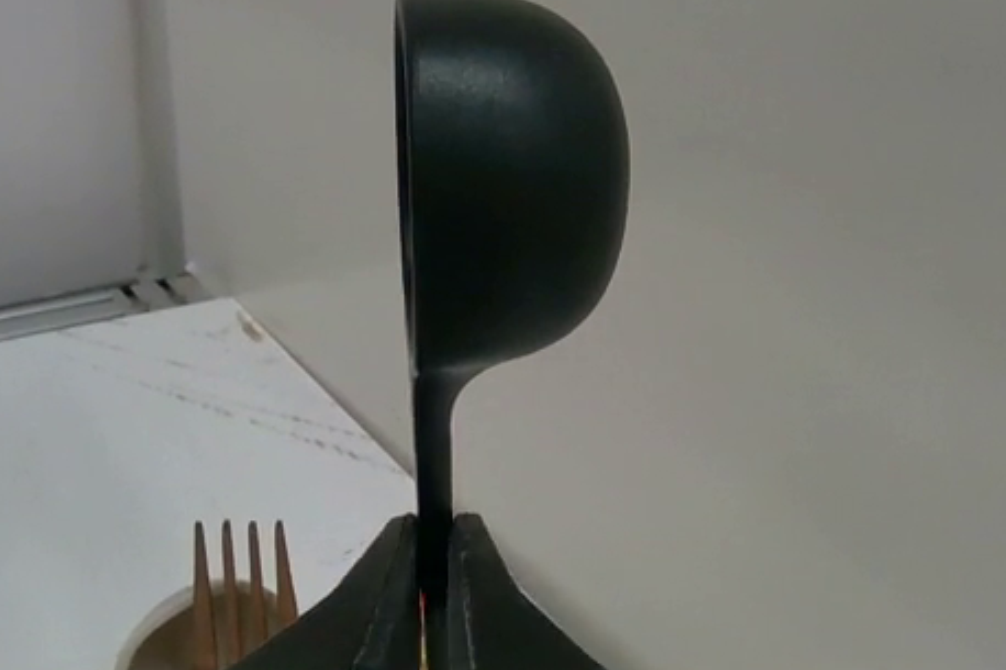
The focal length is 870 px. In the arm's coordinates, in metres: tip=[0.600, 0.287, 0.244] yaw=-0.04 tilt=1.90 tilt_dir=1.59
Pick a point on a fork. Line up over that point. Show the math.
Fork: at (258, 613)
Where the gripper would land: (439, 535)
Error right in the picture ≈ -0.036 m
Error up in the picture ≈ 0.034 m (measured in the arm's xy plane; from this camera angle, the point appears below the landing spot)
Picture right, in the arm's axes = (cos(yaw), sin(yaw)) = (cos(-0.04), sin(-0.04)) = (0.999, -0.040)
Picture up, in the arm's axes = (-sin(yaw), cos(yaw)) = (0.040, 0.999)
Move = error right · picture right + error up · picture up = -0.036 · (0.999, -0.040) + 0.034 · (0.040, 0.999) = (-0.035, 0.035) m
Target = tip + move = (0.600, 0.287) + (-0.035, 0.035) = (0.565, 0.322) m
Distance to move = √((-0.035)² + 0.035²) = 0.049 m
Lined up already (within 0.02 m)? 0.049 ≥ 0.02, so no
